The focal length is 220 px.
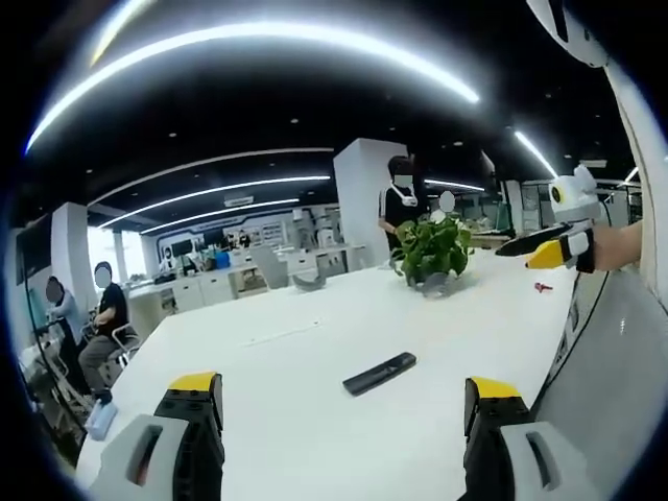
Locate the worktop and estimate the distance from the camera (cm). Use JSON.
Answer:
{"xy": [314, 334], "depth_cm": 59.7}

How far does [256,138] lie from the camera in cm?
275.6

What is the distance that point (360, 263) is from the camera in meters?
3.570

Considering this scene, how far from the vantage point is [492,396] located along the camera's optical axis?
6.9 centimetres

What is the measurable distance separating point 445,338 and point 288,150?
385.2 centimetres

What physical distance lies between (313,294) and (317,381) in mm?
621

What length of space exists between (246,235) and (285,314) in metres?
4.194

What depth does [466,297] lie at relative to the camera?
2.159ft

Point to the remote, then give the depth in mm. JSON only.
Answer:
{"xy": [380, 374], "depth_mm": 367}

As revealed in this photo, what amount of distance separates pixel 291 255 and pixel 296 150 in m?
1.981

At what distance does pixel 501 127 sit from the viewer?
2358 millimetres

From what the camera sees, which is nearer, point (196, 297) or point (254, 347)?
point (254, 347)

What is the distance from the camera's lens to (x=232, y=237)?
4.430 metres

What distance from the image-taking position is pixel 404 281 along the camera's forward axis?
0.996 meters

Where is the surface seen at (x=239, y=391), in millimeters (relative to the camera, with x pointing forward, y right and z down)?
(355, -212, 249)

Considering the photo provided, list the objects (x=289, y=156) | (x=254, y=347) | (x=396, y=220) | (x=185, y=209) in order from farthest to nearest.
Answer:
(x=185, y=209) > (x=289, y=156) > (x=396, y=220) > (x=254, y=347)

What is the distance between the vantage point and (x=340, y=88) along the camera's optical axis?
76.36 inches

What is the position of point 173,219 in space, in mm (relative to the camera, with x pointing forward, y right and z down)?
(4135, -4239, -1195)

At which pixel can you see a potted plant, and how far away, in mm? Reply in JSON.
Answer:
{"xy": [428, 252], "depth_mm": 824}

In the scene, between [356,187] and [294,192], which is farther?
[294,192]
